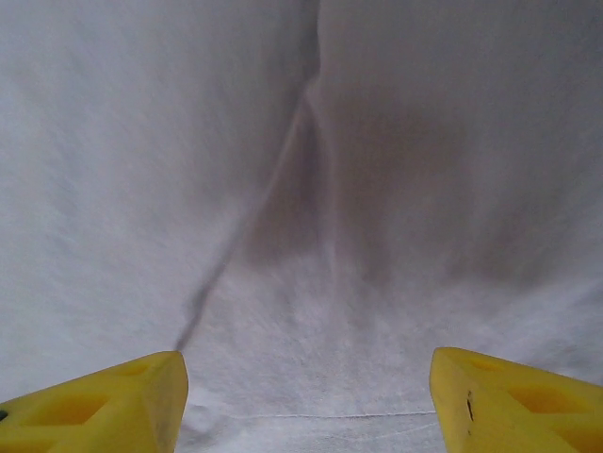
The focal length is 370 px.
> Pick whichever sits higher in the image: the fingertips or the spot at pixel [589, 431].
The fingertips
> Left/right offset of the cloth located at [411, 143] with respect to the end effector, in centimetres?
right: 3.6
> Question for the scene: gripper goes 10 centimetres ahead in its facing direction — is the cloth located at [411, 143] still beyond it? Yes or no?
No
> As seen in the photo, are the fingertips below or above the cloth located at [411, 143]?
Below
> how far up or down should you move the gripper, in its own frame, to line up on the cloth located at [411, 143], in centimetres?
up: 4.4
